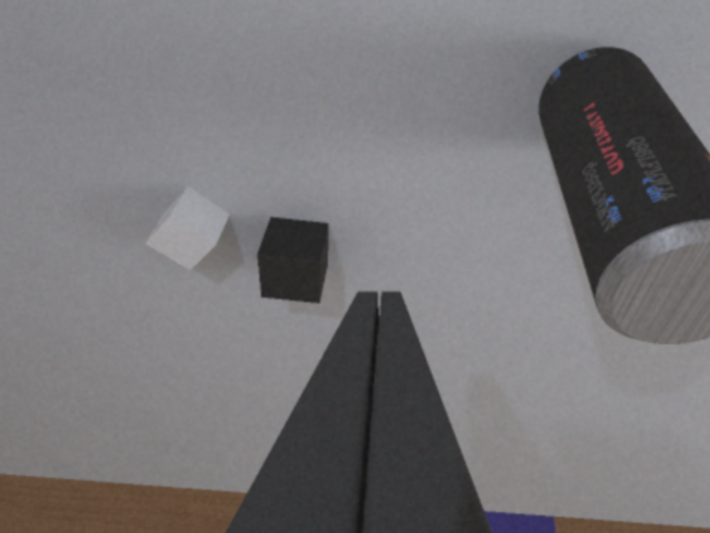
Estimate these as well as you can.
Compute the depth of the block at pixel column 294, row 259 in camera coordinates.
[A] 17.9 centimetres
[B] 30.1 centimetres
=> B
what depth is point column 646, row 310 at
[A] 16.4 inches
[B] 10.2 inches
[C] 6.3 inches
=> C
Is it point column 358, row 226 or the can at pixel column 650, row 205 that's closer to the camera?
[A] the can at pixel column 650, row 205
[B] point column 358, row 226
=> A
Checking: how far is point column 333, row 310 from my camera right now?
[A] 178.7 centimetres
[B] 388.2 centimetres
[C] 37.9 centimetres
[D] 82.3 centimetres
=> C
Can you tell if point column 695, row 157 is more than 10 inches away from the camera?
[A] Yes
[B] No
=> B
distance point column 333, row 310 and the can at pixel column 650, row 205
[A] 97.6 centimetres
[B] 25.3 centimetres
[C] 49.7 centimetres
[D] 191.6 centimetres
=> B
